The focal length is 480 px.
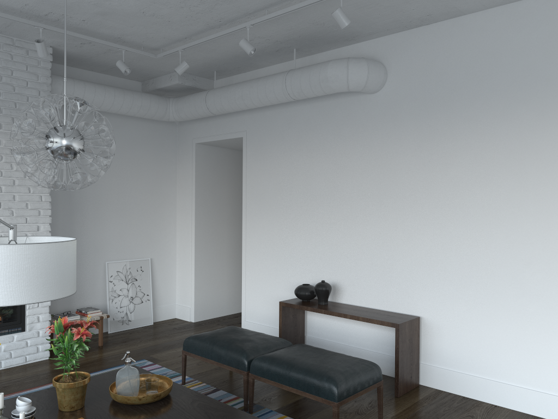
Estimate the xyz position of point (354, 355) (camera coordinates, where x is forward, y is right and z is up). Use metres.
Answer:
(4.82, 0.75, -1.45)

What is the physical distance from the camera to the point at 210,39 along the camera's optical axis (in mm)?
4526

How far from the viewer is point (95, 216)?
19.5 feet

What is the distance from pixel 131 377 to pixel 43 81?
340 centimetres

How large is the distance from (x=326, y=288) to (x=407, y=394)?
1202mm

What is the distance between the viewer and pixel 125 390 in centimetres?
292

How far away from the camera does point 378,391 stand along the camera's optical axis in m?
3.57

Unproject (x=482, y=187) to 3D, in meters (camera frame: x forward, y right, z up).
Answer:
(4.00, 1.68, 0.18)

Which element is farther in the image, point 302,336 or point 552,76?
point 302,336

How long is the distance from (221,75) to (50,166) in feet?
12.4

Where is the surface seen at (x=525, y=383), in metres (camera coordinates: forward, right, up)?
(3.78, 1.92, -1.36)

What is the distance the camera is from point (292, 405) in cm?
387

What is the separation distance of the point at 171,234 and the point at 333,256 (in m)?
2.74

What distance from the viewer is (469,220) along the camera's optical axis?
13.3 ft

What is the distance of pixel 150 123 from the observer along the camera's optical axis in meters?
6.52

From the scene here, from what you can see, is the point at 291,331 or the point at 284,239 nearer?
the point at 291,331

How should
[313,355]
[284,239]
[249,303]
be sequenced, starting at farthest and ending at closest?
[249,303]
[284,239]
[313,355]

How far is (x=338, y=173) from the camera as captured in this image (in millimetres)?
4972

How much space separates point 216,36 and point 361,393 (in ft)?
10.7

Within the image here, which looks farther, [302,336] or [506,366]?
[302,336]

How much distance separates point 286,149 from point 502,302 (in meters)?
2.72

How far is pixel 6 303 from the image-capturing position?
157 centimetres

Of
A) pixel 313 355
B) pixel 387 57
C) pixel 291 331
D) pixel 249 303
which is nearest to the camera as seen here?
pixel 313 355
